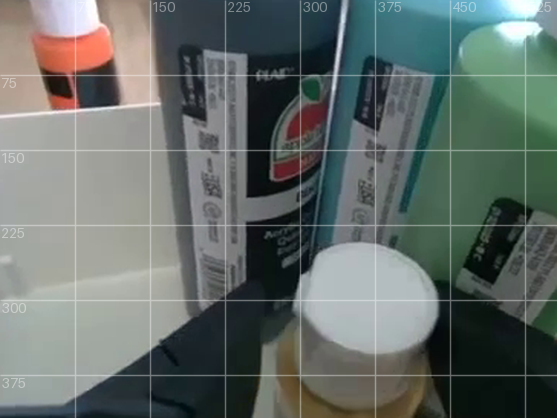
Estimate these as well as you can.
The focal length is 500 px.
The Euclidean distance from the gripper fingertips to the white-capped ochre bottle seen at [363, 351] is 2.4 cm.
